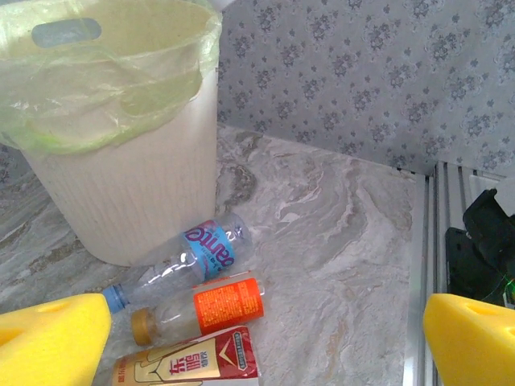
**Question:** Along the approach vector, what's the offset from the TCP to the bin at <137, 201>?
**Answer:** 25.3 cm

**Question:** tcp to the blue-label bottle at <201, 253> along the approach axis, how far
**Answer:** 25.9 cm

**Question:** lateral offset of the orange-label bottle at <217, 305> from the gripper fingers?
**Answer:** left 5.3 cm

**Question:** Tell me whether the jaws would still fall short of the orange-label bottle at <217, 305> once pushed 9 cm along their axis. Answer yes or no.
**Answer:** yes

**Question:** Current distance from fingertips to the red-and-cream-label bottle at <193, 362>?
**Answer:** 25.3 cm

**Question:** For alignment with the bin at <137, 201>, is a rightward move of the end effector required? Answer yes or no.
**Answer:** no

